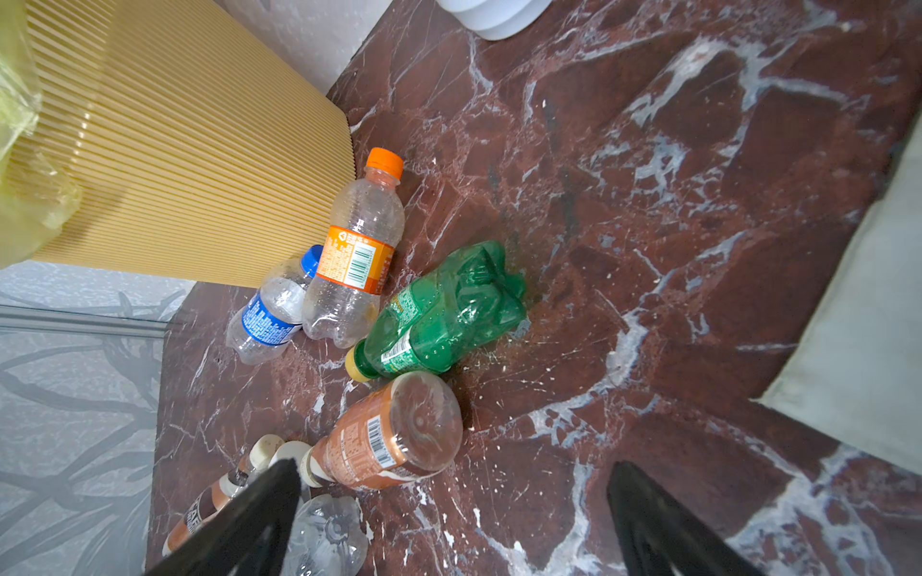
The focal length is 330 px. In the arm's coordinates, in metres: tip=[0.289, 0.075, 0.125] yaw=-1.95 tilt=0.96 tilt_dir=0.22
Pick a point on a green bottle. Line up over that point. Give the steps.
Green bottle: pixel (459, 306)
Going straight down, the gripper lands at: (574, 432)
Offset right in the image ≈ -0.040 m
Offset up in the image ≈ 0.065 m
Image right, in the arm's axes = (cos(yaw), sin(yaw)) = (cos(-1.95), sin(-1.95)) = (-0.370, -0.929)
Image up, in the arm's axes = (-sin(yaw), cos(yaw)) = (0.929, -0.370)
Move = offset right × image right + offset up × image up = -0.040 × (-0.370, -0.929) + 0.065 × (0.929, -0.370) = (0.075, 0.013) m
New position = tip + move = (0.289, 0.075) + (0.075, 0.013) = (0.364, 0.088) m
Distance to move = √(0.075² + 0.013²) = 0.076 m
Already lined up (within 0.02 m)? 0.076 ≥ 0.02, so no
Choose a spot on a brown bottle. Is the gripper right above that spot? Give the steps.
Brown bottle: pixel (228, 485)
Going straight down, the gripper lands at: (574, 432)
Offset right in the image ≈ -0.342 m
Offset up in the image ≈ -0.064 m
Image right, in the arm's axes = (cos(yaw), sin(yaw)) = (cos(-1.95), sin(-1.95)) = (-0.370, -0.929)
Image up, in the arm's axes = (-sin(yaw), cos(yaw)) = (0.929, -0.370)
Move = offset right × image right + offset up × image up = -0.342 × (-0.370, -0.929) + (-0.064) × (0.929, -0.370) = (0.067, 0.341) m
New position = tip + move = (0.289, 0.075) + (0.067, 0.341) = (0.356, 0.416) m
Distance to move = √(0.067² + 0.341²) = 0.348 m
Lined up (within 0.02 m)? 0.348 ≥ 0.02, so no
